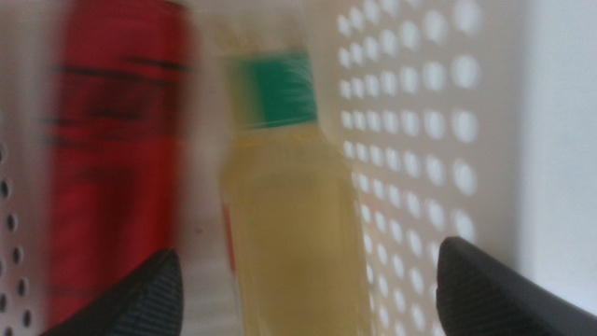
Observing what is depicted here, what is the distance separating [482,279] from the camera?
9.4 centimetres

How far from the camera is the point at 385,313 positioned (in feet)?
0.828

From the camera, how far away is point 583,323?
7.4 centimetres

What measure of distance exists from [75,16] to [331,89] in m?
0.129

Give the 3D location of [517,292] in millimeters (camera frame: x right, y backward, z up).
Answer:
(43, -86, -25)

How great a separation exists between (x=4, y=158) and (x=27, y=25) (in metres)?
0.063

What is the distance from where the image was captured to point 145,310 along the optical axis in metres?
0.094

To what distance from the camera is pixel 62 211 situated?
0.679ft

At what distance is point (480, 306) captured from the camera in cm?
9.5

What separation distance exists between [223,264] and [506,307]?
170 millimetres

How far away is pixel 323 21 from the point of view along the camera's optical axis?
0.748ft

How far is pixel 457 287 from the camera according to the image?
0.106 meters

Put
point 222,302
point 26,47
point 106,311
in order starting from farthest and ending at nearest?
point 222,302 > point 26,47 > point 106,311

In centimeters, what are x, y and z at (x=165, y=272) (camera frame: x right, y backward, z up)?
(-3.4, -10.5, -2.5)

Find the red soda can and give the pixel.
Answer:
(117, 159)

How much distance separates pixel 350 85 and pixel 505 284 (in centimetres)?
16.0

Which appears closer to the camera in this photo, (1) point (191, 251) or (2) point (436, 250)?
(1) point (191, 251)

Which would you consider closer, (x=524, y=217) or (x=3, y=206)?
(x=3, y=206)
